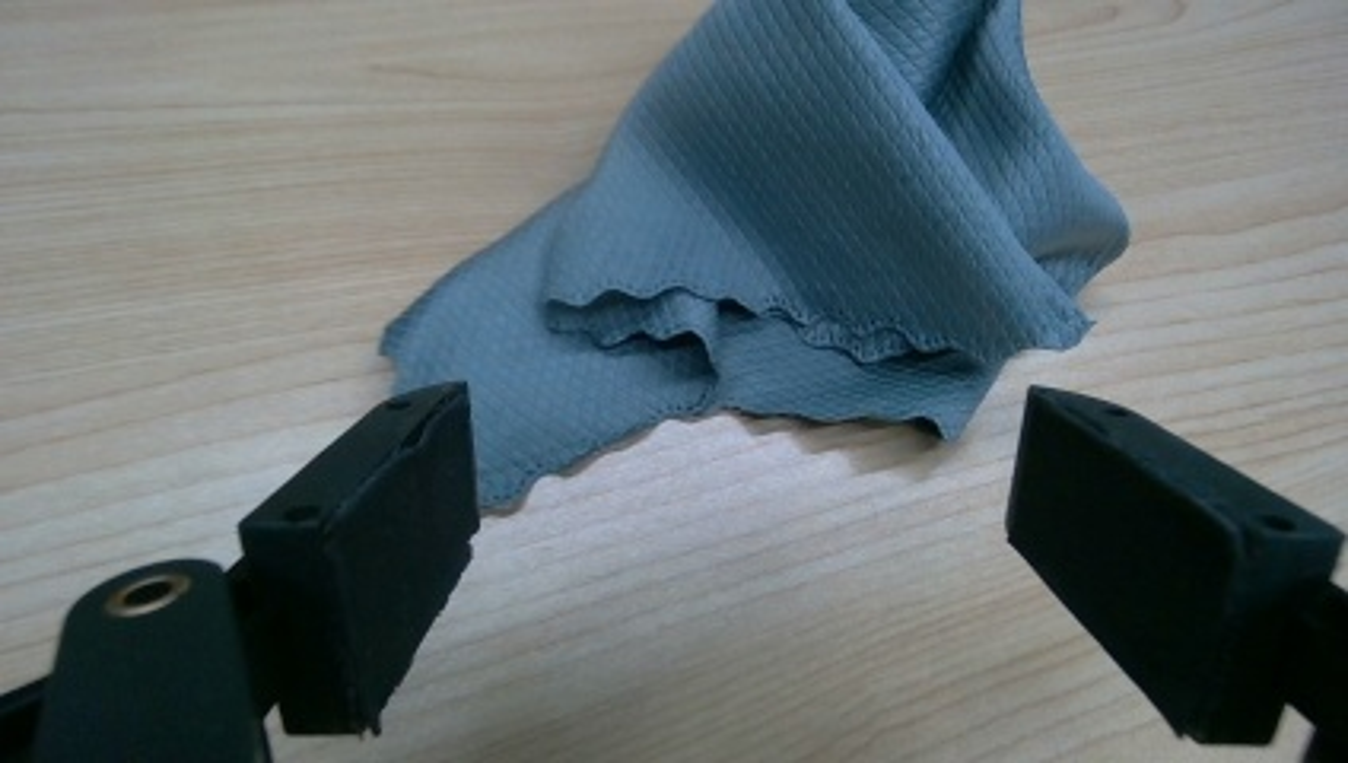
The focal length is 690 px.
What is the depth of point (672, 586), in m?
0.129
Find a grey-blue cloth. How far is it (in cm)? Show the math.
Location: (840, 227)
Edge pixels: (440, 280), (1093, 178)
Apparent size = √((1093 - 440)² + (280 - 178)²) = 661 px
Physical size ≈ 14.5 cm
Distance from the camera = focal length × physical size / apparent size = 690 × 14.5 / 661 = 15.1 cm
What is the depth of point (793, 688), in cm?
12.1
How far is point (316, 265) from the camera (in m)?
0.160
